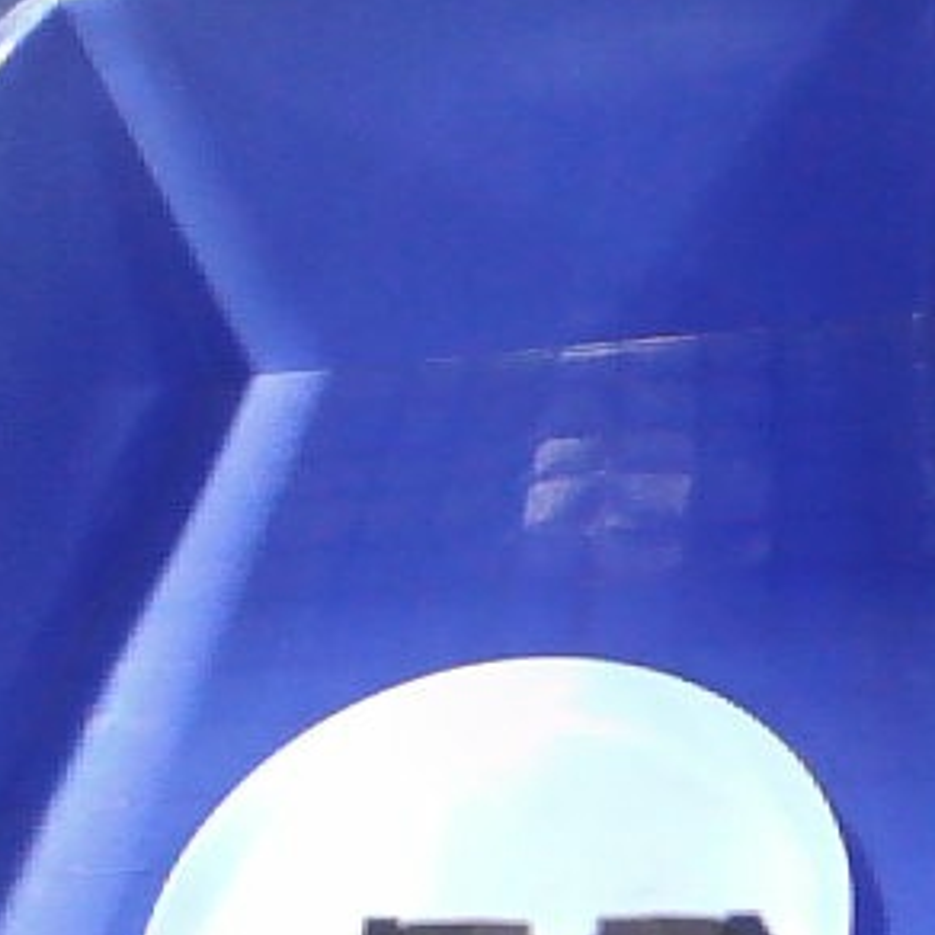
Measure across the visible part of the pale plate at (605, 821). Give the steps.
True size ≈ 17.7 cm
Edges: (206, 821), (837, 821)
Apparent size = 837 - 206 = 631 px
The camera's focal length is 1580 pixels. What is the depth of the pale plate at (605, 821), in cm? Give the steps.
Depth = focal length · true size / apparent size = 1580 · 17.7 / 631 = 44.3 cm
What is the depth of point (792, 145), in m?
0.596
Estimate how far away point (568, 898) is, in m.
0.420
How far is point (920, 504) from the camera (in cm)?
54.1
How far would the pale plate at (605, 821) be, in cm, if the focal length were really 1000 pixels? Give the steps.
Depth = focal length · true size / apparent size = 1000 · 17.7 / 631 = 28.1 cm
